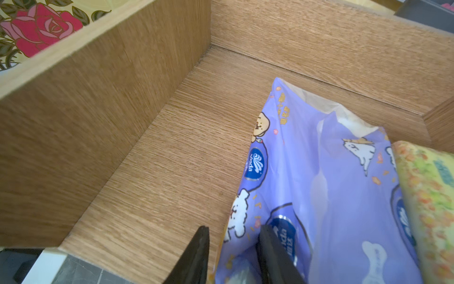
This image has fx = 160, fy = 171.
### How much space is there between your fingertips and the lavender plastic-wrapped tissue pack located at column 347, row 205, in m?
0.071

